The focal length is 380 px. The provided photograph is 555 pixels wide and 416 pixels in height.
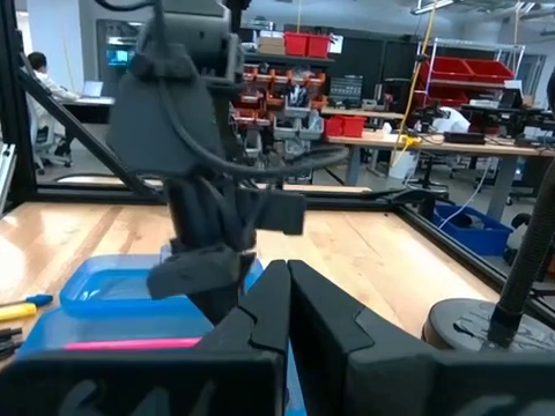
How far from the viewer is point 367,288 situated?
46.7cm

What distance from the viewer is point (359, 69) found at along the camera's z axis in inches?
151.52

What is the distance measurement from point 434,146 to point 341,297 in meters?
2.26

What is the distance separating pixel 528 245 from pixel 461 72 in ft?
12.67

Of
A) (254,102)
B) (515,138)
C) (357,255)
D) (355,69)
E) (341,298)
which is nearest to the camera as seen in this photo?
(341,298)

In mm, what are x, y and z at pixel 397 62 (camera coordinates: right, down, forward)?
(1195, -1459, 3862)

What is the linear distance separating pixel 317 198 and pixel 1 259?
0.53m

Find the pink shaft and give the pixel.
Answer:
[133, 342]

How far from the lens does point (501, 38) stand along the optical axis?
429.6 cm

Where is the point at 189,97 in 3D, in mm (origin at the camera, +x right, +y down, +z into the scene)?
(-49, -61, 203)

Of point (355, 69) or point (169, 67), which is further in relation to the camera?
point (355, 69)

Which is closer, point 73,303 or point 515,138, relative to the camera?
point 73,303

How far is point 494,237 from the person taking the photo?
7.632 feet

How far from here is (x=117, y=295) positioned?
0.40m

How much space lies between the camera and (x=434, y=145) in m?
2.16

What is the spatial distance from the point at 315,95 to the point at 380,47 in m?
2.20

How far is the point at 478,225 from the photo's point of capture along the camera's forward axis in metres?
2.44

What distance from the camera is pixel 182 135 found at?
0.661 feet
